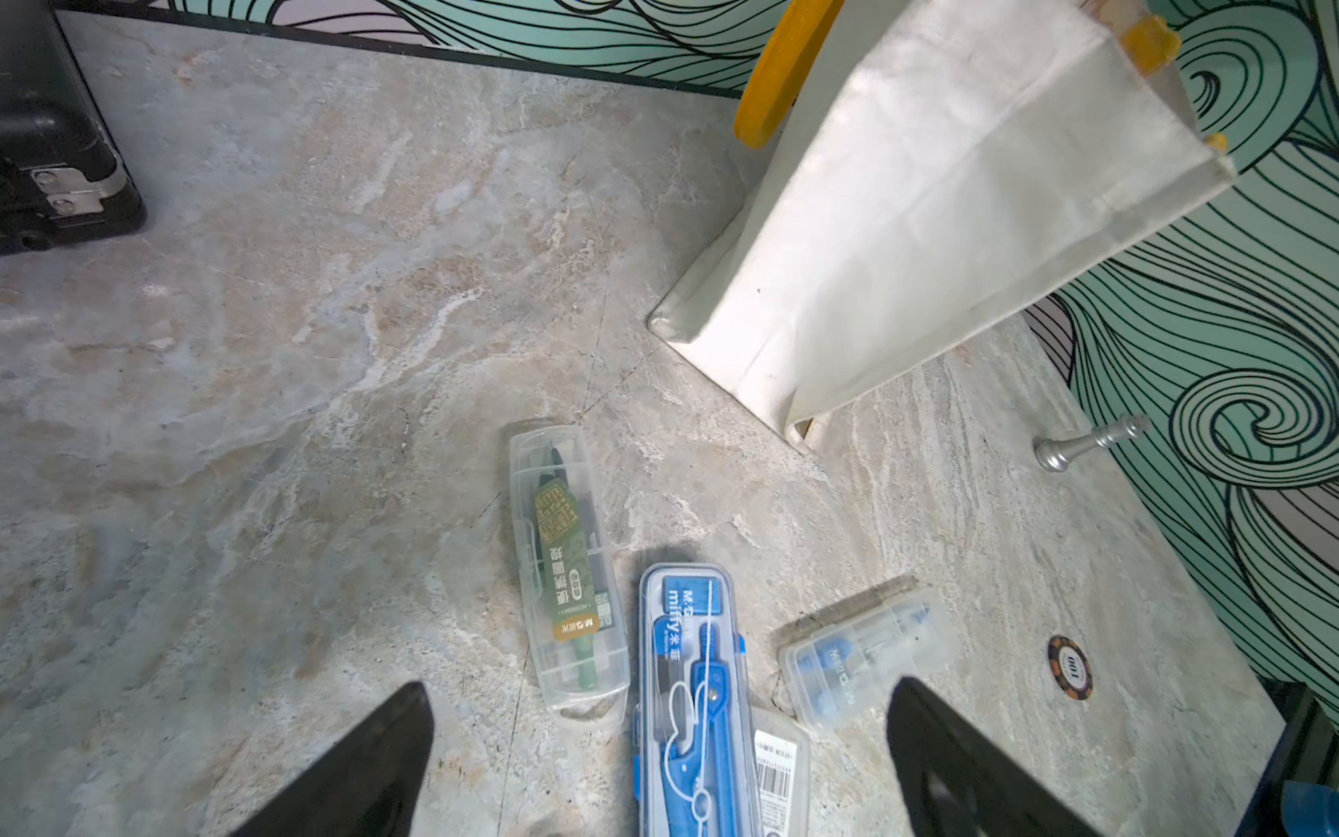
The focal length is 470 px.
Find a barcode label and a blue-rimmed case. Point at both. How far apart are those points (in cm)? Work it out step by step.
Barcode label: at (774, 751), depth ~ 23.2 cm
Blue-rimmed case: at (685, 620), depth ~ 23.8 cm
Offset in the image plane ~ 7.3 cm
Depth offset = 23.8 - 23.2 = 0.6 cm
Straight-line distance = sqrt(offset in the image plane**2 + depth offset**2) = sqrt(7.3**2 + 0.6**2) = 7.3 cm
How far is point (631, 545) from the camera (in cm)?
26.5
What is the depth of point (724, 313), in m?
0.297
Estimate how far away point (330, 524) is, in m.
0.217
